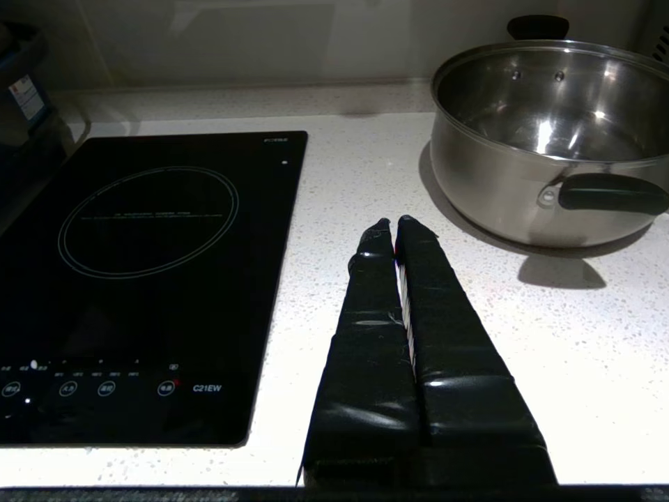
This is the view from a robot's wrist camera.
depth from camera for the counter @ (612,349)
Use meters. ~0.297 m
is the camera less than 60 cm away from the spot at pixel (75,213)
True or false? True
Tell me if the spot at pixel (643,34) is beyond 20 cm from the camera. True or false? True
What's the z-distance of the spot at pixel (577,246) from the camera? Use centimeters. ~34.6 cm
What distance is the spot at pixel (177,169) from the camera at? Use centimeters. ~49.4 cm
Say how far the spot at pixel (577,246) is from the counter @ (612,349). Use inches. ~3.4 in
